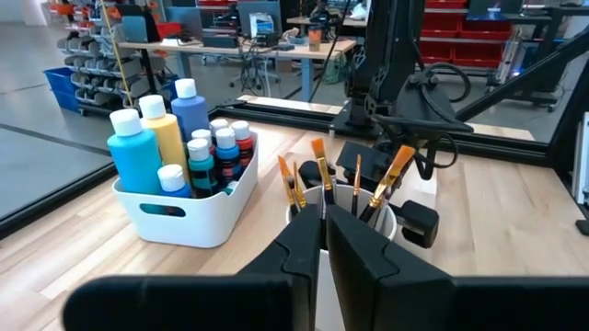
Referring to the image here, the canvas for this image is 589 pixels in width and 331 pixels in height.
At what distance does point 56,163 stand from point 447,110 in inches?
109.76

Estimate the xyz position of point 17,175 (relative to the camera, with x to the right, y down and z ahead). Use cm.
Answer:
(-200.5, 5.0, 211.3)

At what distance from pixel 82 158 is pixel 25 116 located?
148.2 centimetres

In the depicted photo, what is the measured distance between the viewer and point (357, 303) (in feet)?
0.235

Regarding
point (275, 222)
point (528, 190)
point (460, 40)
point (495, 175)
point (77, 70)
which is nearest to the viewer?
point (275, 222)

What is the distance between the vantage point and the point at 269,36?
218.8 cm

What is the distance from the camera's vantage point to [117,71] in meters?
2.672

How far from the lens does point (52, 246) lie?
378 mm

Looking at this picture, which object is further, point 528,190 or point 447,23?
point 447,23

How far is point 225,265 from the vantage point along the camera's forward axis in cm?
35.1

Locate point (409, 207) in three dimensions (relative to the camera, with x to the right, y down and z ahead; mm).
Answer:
(130, 45, 343)

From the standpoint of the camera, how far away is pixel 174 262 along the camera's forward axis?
356 mm

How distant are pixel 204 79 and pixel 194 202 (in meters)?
4.193

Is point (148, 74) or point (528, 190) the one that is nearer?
point (528, 190)

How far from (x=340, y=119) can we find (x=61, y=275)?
558 millimetres

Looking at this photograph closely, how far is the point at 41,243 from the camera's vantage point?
385mm

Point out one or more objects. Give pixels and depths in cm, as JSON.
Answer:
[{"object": "white bin", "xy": [199, 219], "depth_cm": 34.6}]

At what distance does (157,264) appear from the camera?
353mm
